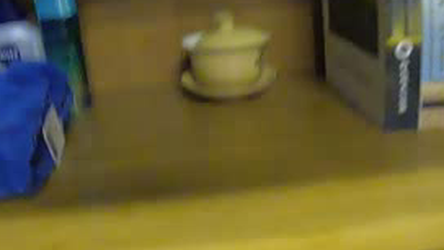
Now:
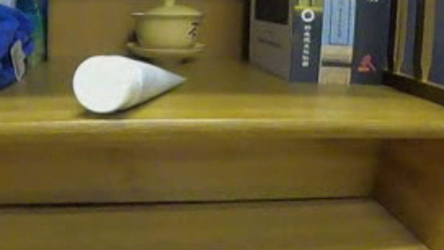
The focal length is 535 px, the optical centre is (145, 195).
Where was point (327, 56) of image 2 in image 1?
[427, 96]
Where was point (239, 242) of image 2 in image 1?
out of view
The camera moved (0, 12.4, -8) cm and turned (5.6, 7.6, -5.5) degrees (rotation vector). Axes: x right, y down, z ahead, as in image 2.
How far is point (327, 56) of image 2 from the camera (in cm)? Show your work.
In image 1: (427, 96)
Lens distortion: too large to triangulate
Depth by eye ~ 48.6 cm
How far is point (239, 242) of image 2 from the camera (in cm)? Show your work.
In image 1: out of view, so can't triangulate
Depth by eye ~ 43.2 cm
